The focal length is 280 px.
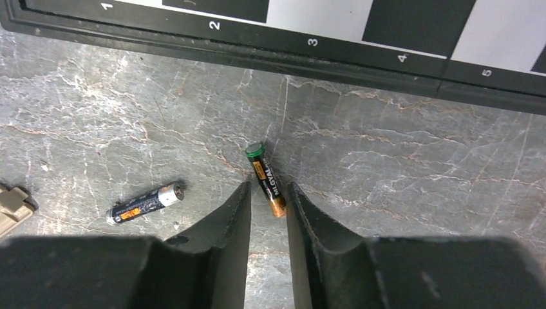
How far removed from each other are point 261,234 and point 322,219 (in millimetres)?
84

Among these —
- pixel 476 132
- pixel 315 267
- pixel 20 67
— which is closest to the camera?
pixel 315 267

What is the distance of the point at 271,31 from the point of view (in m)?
0.098

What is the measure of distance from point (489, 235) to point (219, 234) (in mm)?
194

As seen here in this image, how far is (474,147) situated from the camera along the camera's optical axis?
15.1 centimetres

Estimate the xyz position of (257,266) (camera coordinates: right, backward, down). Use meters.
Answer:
(-0.009, -0.182, 0.073)

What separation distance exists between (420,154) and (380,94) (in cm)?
4.4

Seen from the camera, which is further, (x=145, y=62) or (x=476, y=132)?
(x=476, y=132)

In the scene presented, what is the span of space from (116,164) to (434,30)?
15.4 centimetres

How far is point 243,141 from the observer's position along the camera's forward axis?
140 mm

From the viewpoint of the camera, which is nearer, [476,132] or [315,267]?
[315,267]

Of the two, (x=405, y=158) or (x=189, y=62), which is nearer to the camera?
(x=189, y=62)

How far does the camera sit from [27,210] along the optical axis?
0.488ft

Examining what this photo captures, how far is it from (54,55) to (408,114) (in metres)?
0.163

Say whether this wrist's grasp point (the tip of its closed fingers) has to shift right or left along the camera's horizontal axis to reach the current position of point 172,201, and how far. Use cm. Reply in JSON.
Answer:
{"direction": "left", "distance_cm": 4.9}

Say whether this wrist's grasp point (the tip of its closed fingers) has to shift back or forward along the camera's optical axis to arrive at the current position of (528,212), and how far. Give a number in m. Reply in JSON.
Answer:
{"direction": "forward", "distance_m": 0.027}

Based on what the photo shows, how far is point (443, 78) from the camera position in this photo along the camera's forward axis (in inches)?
4.35

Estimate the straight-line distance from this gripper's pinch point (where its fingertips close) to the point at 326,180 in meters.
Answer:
0.033

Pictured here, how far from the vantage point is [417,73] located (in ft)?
0.358

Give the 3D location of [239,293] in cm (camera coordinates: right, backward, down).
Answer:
(-1.0, -8.5, 4.3)

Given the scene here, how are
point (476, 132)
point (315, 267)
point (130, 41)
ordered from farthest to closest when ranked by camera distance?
point (476, 132)
point (130, 41)
point (315, 267)

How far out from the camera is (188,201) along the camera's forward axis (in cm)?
15.5

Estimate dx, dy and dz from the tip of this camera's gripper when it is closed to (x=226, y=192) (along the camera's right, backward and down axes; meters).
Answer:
(-0.023, -0.004, 0.004)

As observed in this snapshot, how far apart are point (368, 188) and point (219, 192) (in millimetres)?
84

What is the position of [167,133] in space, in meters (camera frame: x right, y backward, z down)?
(-0.051, -0.135, -0.011)

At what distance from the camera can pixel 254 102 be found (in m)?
0.131

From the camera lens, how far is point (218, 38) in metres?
0.098
